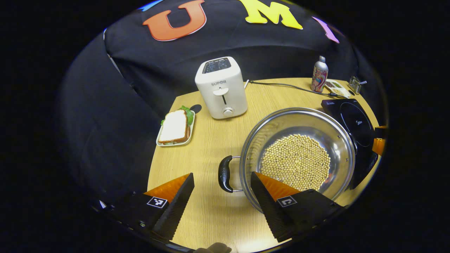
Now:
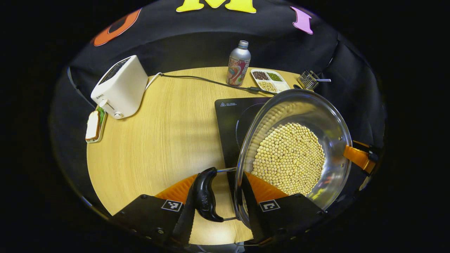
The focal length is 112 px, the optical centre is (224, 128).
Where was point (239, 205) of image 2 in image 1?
on the gripper
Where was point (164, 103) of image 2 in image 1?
[273, 105]
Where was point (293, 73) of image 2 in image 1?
[343, 81]
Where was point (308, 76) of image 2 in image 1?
[354, 81]
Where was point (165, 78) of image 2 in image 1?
[257, 85]
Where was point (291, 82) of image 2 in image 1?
[346, 88]
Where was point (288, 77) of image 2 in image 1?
[343, 84]
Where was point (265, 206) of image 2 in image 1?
on the gripper
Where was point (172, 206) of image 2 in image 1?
on the gripper
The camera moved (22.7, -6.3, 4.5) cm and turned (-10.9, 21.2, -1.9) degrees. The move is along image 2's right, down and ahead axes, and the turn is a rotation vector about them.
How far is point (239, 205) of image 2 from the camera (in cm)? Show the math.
Match in image 1: it moves with the camera, so can't triangulate
Depth by eye ~ 9.1 cm
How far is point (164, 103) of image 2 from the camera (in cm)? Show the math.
Match in image 1: (273, 105)
Lens distortion: too large to triangulate
Depth by eye ~ 31.3 cm
